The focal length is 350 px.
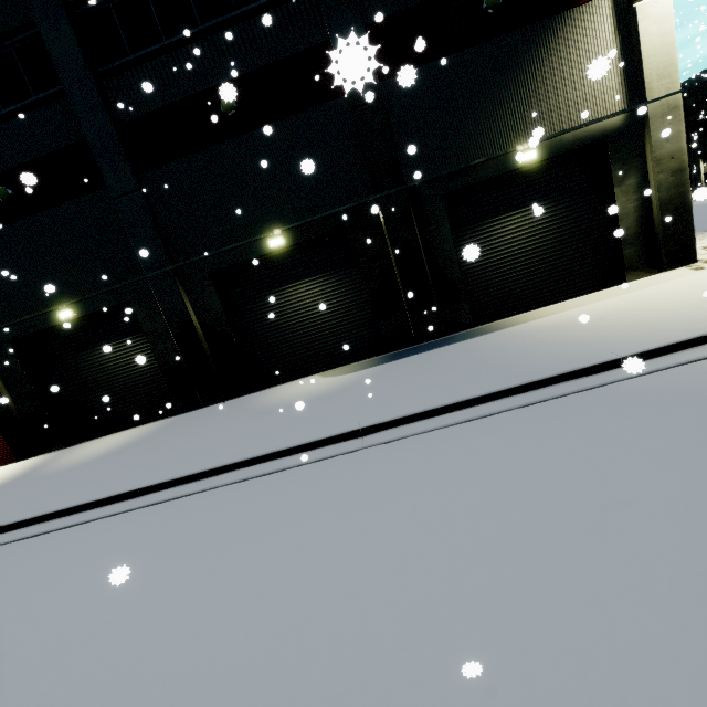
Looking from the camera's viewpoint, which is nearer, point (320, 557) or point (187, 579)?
point (320, 557)

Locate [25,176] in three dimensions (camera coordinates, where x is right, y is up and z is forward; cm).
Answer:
(-385, 208, 416)

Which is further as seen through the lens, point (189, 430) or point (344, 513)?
point (189, 430)

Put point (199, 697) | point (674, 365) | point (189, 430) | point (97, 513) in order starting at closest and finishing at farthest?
1. point (199, 697)
2. point (674, 365)
3. point (97, 513)
4. point (189, 430)

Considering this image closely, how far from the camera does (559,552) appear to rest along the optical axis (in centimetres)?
345

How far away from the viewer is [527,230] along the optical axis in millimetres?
11477

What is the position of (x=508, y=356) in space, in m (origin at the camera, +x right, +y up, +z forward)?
(3.63, -0.06, 8.27)

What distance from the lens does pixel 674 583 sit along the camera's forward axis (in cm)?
289

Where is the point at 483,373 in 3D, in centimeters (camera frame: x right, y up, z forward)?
(284, -45, 772)

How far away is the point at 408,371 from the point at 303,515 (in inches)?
201

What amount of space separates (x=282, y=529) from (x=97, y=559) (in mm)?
3443

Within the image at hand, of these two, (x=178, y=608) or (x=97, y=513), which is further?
(x=97, y=513)

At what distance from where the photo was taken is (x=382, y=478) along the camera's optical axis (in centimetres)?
559

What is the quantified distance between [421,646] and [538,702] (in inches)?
35.9

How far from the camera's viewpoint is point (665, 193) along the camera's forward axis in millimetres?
10562

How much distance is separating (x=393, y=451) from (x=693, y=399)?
14.7 ft

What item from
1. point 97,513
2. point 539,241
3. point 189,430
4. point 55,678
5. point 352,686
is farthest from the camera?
point 539,241

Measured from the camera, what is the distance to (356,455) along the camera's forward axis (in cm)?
654

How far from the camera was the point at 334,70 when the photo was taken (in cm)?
131

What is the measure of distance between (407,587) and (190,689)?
7.26 feet

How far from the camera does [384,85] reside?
10406 millimetres

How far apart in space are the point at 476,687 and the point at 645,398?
16.1 ft

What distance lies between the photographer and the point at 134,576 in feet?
17.0
